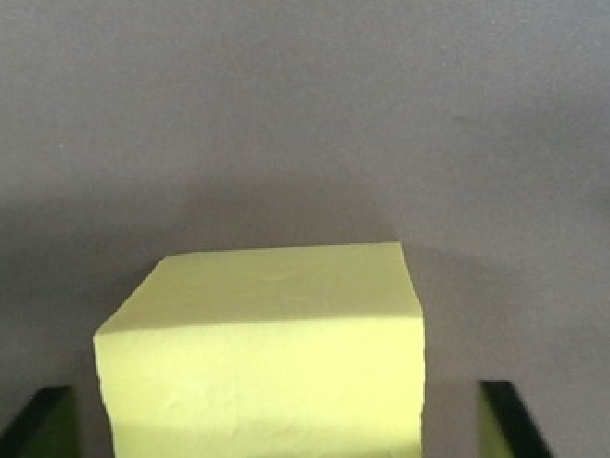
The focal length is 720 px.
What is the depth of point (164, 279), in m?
0.17
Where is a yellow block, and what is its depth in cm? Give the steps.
Position in the image: (260, 371)
Opposite edges: (112, 426), (419, 410)
Size in pixels = √((419 - 112)² + (426 - 410)²) = 307 px
Physical size ≈ 5.7 cm
Distance = focal length · physical size / size in pixels = 720 · 5.7 / 307 = 13.4 cm
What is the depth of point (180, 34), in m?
0.19
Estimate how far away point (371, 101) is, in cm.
18.6
